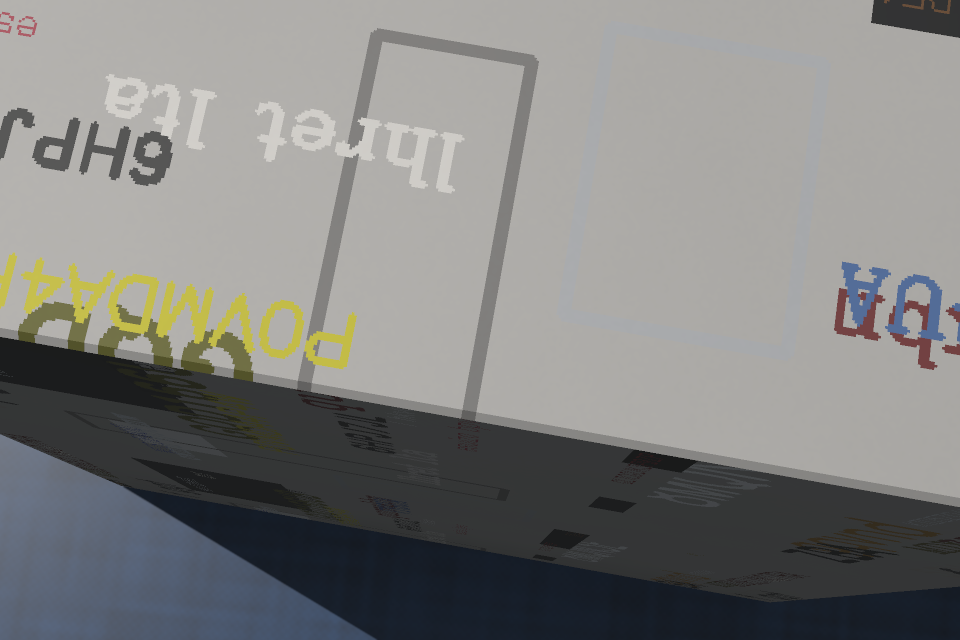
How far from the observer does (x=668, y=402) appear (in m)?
0.14

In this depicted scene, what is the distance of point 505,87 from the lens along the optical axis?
146 millimetres

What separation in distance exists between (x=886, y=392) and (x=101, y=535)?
261 millimetres

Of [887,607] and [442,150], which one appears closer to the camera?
[442,150]

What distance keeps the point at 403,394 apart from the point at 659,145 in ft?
0.12

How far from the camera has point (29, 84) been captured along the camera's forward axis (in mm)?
145

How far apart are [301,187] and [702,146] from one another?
0.04 meters

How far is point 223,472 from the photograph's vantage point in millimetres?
257

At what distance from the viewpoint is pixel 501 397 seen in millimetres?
139

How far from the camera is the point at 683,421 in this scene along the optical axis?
0.14 m

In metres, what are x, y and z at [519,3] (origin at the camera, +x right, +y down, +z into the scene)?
(0.004, -0.035, 0.149)

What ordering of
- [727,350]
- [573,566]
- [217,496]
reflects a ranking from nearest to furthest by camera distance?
[727,350] < [217,496] < [573,566]

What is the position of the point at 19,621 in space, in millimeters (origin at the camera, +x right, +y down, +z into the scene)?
(-118, 77, 349)

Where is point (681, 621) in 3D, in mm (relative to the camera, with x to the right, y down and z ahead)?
(52, 78, 352)

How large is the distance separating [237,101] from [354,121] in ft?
0.04

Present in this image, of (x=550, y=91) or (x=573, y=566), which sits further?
(x=573, y=566)

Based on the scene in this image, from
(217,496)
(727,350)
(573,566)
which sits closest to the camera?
(727,350)

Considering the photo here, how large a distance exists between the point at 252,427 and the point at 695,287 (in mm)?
66

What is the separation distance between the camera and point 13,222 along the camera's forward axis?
142 millimetres

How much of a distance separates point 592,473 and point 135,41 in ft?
0.24

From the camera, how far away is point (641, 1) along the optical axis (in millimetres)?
149

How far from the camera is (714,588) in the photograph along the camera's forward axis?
1.107 ft
